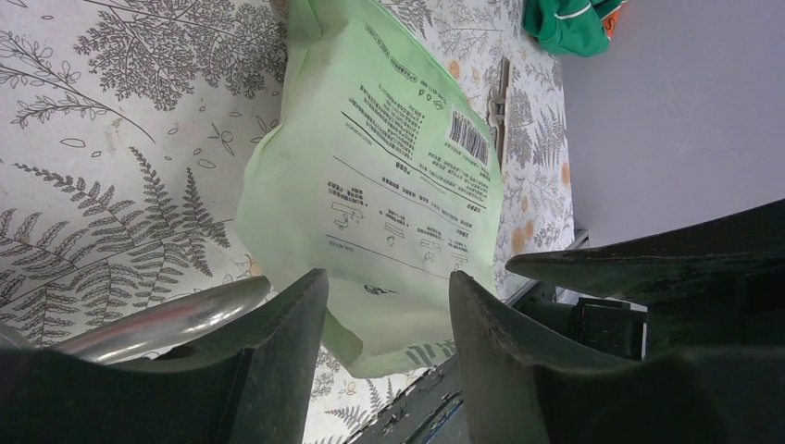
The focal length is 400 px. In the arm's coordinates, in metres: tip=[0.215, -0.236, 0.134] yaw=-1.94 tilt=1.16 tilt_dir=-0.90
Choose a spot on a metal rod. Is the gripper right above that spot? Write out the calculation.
Metal rod: at (178, 321)
Going straight down, the gripper lands at: (227, 263)
Offset right in the image ≈ -0.043 m
Offset up in the image ≈ -0.023 m
Image right, in the arm's axes = (cos(yaw), sin(yaw)) = (cos(-1.94), sin(-1.94)) = (-0.361, -0.933)
Image up, in the arm's axes = (-sin(yaw), cos(yaw)) = (0.933, -0.361)
Move = offset right × image right + offset up × image up = -0.043 × (-0.361, -0.933) + (-0.023) × (0.933, -0.361) = (-0.006, 0.048) m
Goal = tip + move = (0.215, -0.236) + (-0.006, 0.048) = (0.209, -0.188) m
Distance to move = √((-0.006)² + 0.048²) = 0.048 m
Lined up (within 0.02 m)? 0.048 ≥ 0.02, so no
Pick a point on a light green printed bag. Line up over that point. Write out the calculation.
Light green printed bag: at (371, 201)
Going straight down, the gripper lands at: (227, 263)
Offset right in the image ≈ 0.073 m
Offset up in the image ≈ 0.039 m
Image right, in the arm's axes = (cos(yaw), sin(yaw)) = (cos(-1.94), sin(-1.94)) = (-0.361, -0.933)
Image up, in the arm's axes = (-sin(yaw), cos(yaw)) = (0.933, -0.361)
Move = offset right × image right + offset up × image up = 0.073 × (-0.361, -0.933) + 0.039 × (0.933, -0.361) = (0.010, -0.082) m
Goal = tip + move = (0.215, -0.236) + (0.010, -0.082) = (0.225, -0.318) m
Distance to move = √(0.010² + (-0.082)²) = 0.083 m
Lined up already (within 0.02 m)? 0.083 ≥ 0.02, so no
